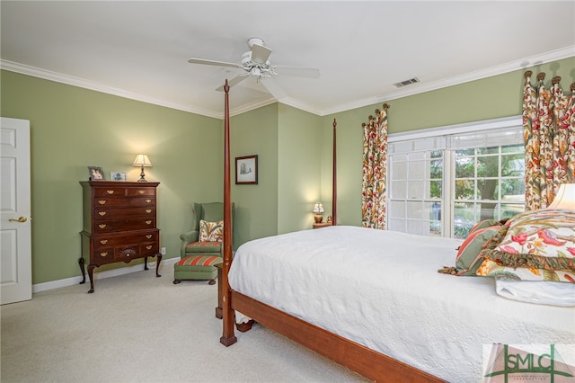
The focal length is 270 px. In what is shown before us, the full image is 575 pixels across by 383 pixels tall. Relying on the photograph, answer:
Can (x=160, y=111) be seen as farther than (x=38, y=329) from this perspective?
Yes

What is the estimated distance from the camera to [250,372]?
1919mm

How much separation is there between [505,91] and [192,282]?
470 centimetres

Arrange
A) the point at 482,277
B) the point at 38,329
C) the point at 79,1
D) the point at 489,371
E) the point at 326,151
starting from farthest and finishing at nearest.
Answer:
the point at 326,151, the point at 38,329, the point at 79,1, the point at 482,277, the point at 489,371

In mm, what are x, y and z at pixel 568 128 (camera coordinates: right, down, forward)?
(2940, -663, 2781)

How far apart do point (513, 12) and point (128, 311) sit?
4.63 m

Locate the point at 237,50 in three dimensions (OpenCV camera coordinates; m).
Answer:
(-0.54, -1.52, 2.87)

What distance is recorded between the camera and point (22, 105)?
3.28m

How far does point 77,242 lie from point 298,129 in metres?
3.72

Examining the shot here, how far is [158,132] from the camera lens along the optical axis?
177 inches

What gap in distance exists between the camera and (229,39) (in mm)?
2635

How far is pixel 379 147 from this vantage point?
165 inches

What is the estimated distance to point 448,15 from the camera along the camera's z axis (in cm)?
229

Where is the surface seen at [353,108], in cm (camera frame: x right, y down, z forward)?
(113, -143, 456)

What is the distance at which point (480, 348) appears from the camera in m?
1.12

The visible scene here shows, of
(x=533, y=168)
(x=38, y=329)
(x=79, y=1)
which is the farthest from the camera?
(x=533, y=168)

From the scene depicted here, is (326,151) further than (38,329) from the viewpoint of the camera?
Yes

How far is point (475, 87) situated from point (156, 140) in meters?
4.74

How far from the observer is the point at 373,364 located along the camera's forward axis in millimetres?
1419

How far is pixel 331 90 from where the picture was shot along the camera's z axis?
13.1 ft

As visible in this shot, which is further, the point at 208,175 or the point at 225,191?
the point at 208,175

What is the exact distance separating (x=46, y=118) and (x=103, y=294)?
239 cm

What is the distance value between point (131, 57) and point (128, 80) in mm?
756
